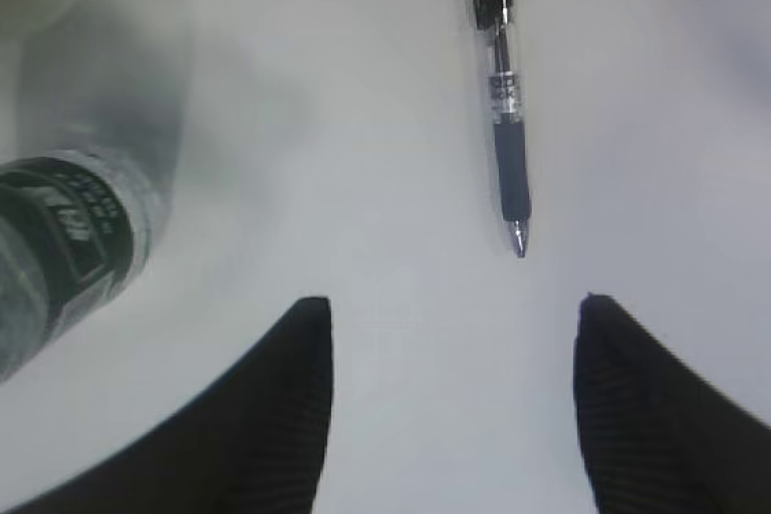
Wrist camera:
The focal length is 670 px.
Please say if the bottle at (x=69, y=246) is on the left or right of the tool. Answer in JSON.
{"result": "left"}
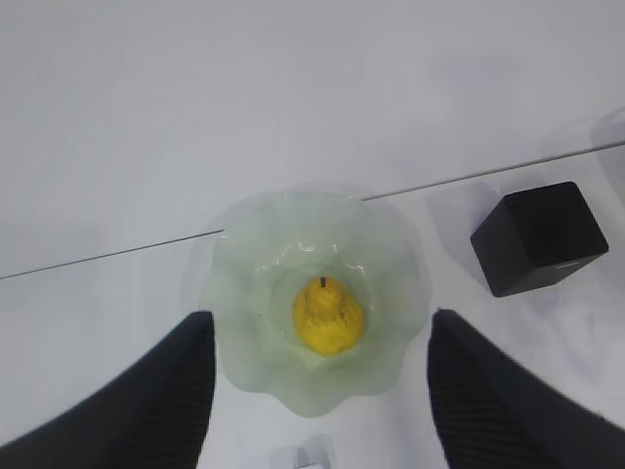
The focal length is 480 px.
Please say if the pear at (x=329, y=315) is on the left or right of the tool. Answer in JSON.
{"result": "right"}
